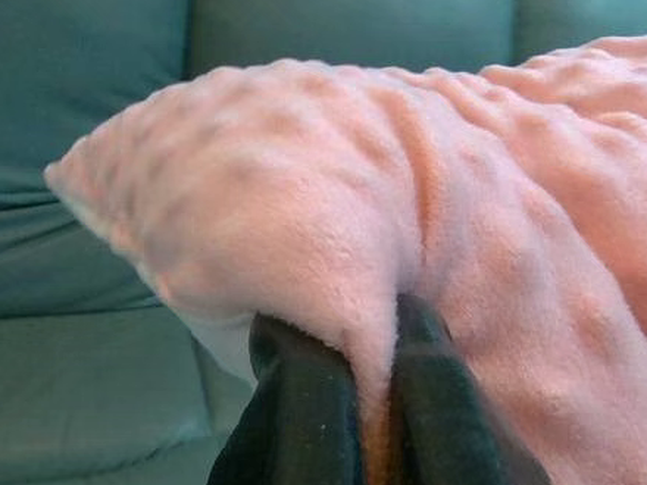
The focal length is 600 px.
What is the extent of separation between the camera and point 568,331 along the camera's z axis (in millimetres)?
103

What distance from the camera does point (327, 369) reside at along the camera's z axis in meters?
0.070

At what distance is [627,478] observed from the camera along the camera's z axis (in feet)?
0.290

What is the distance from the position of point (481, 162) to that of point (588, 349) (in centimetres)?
4.3

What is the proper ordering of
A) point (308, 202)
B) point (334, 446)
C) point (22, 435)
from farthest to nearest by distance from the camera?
point (22, 435) → point (308, 202) → point (334, 446)

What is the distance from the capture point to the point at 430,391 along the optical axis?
6.7 centimetres

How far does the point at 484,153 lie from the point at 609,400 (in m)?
0.057

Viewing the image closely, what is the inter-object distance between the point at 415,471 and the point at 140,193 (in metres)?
0.097

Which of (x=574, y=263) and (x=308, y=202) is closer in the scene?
(x=308, y=202)

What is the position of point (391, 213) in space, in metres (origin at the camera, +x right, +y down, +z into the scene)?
(0.011, -0.005, 0.098)

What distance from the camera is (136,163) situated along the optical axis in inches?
5.69

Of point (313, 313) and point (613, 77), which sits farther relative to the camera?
point (613, 77)

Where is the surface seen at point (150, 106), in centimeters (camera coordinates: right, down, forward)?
(-4.6, -3.6, 16.0)

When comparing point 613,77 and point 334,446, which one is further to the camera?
point 613,77

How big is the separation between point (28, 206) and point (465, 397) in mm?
799

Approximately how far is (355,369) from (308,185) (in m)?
0.030

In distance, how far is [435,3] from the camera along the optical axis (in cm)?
94.1

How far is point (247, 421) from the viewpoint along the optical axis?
68mm

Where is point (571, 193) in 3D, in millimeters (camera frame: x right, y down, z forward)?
(53, -10, 130)

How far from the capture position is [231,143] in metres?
0.112

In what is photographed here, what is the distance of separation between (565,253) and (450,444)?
67 millimetres

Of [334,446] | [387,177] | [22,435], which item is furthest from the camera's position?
[22,435]

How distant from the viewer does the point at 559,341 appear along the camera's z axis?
102mm
